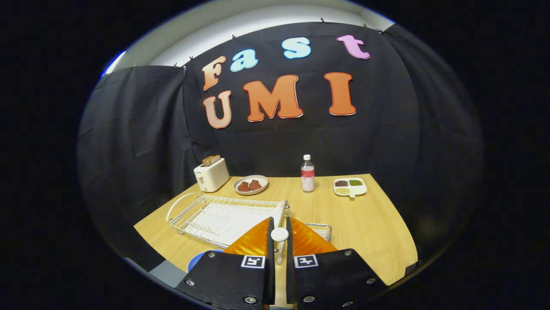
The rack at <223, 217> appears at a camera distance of 476 mm.
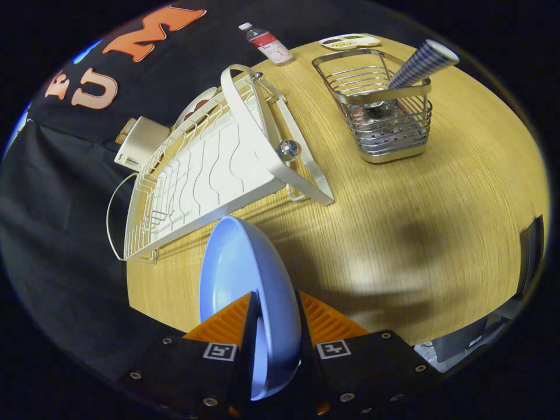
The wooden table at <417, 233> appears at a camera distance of 129 mm.
